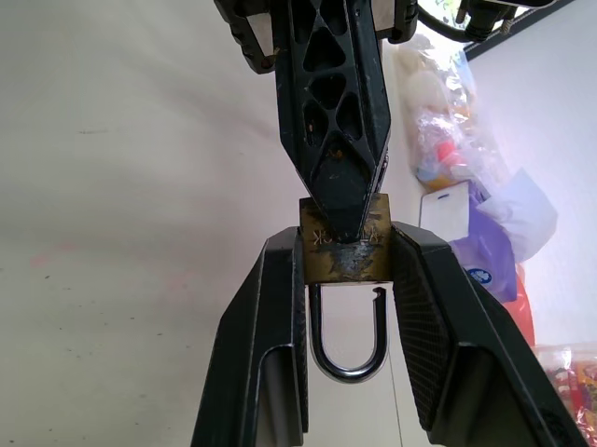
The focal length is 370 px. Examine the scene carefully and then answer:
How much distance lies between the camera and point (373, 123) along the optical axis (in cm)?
9.0

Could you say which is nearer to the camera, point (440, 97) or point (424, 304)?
point (424, 304)

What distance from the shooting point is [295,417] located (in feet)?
0.215

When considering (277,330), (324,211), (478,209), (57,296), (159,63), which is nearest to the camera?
(277,330)

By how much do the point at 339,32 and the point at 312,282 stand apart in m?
0.064

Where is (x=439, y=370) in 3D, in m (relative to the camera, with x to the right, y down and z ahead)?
(0.024, 0.025, 0.061)

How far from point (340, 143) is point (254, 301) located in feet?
0.157

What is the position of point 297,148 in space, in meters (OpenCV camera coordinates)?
(0.001, -0.019, 0.095)

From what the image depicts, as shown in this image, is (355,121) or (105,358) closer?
(355,121)

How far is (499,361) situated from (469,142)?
0.456 meters

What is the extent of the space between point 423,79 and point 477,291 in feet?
1.668

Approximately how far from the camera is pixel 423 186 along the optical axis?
489 millimetres

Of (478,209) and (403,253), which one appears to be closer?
(403,253)

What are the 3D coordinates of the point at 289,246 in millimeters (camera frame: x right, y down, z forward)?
(-1, 5, 85)

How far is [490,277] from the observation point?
37.3 centimetres

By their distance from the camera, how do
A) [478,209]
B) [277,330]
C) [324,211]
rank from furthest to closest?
1. [478,209]
2. [324,211]
3. [277,330]

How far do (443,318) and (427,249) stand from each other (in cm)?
1.9

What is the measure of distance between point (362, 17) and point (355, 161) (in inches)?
1.44

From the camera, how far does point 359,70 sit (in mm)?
91

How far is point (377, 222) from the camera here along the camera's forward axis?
3.67 inches

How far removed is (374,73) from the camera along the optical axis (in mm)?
90

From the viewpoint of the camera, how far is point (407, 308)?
0.261 feet

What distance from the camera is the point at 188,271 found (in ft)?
0.631
